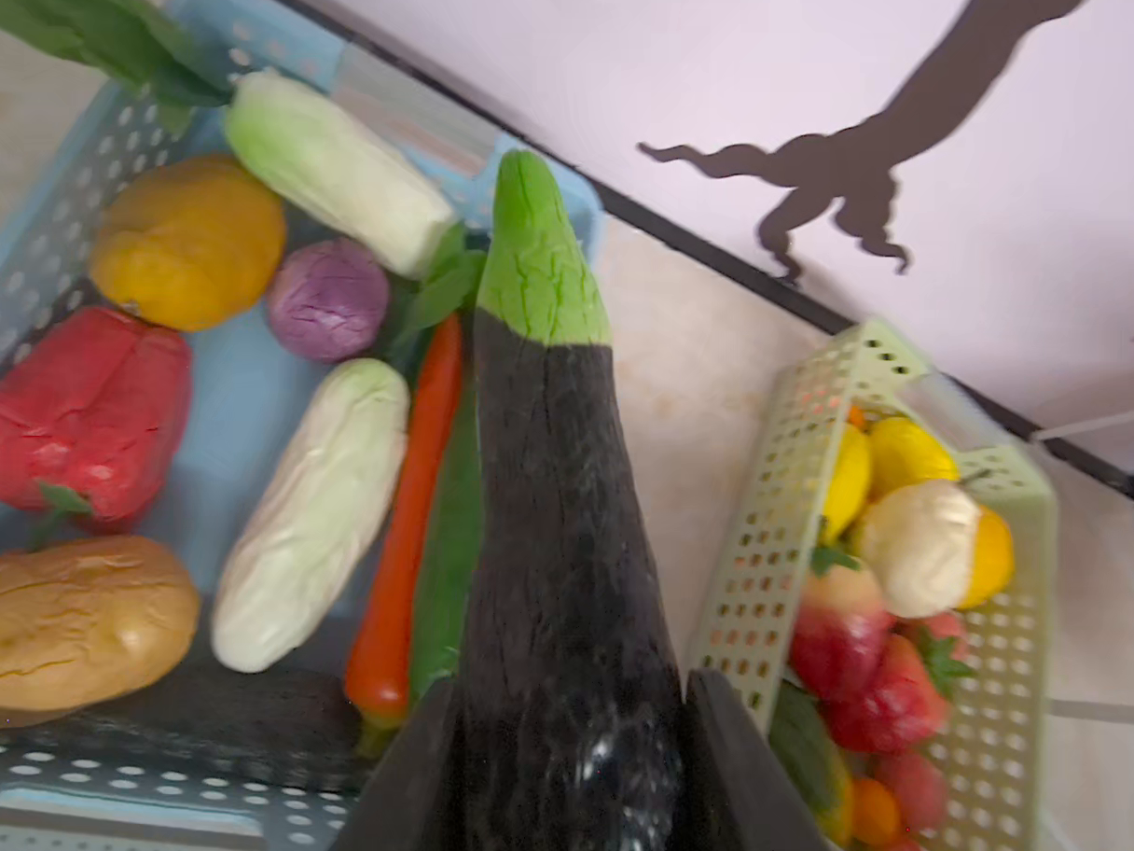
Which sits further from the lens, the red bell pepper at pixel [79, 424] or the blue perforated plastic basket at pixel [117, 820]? The red bell pepper
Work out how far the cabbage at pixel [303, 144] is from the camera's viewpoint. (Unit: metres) Approx. 0.279 m
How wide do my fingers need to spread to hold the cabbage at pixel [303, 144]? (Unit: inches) Approx. 1.9 in
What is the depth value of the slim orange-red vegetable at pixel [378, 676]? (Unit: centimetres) Approx. 24.4 cm
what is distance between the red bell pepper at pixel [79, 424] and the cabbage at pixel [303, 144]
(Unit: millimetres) Approx. 137 mm
